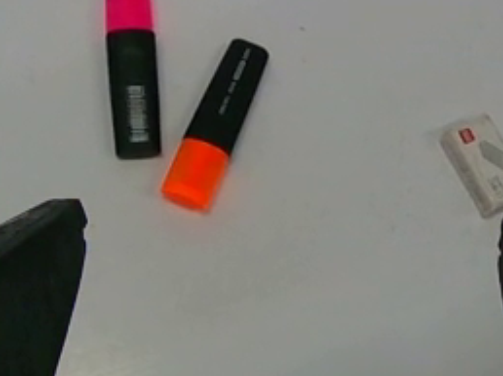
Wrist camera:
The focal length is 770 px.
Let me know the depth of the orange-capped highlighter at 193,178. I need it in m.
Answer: 0.397m
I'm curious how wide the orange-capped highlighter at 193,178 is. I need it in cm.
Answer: 2.5cm
